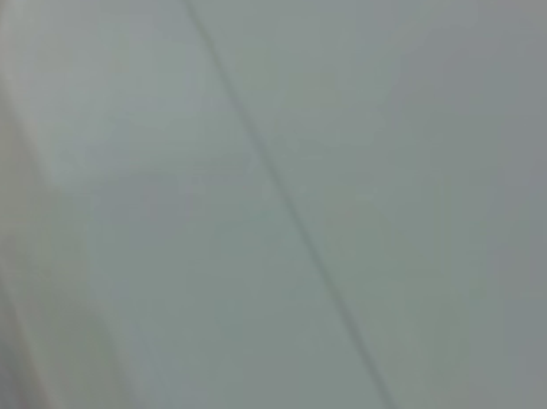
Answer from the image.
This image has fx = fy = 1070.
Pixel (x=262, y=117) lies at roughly 67.1 cm from the camera.
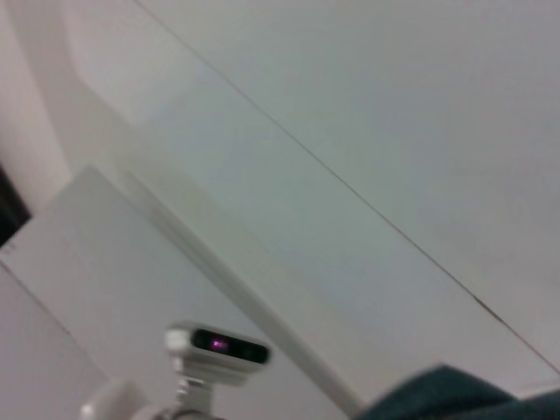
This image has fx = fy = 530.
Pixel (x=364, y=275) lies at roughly 79.5 cm from the camera.
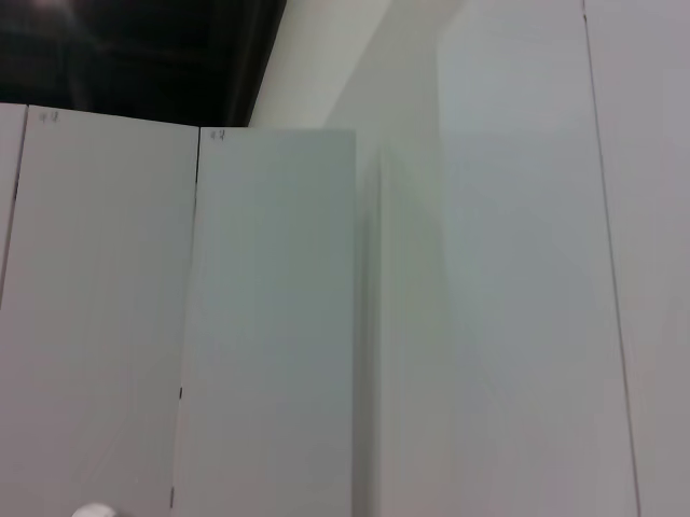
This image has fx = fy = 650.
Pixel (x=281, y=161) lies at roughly 137.3 cm from the camera.
